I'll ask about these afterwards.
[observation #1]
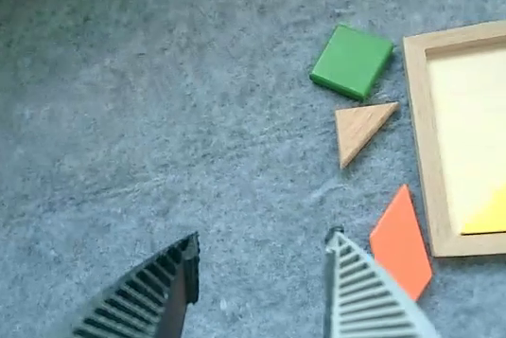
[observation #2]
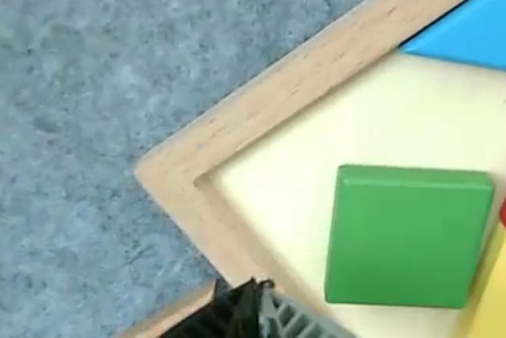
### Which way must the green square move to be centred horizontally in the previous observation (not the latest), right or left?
left

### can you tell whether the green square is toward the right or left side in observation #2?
right

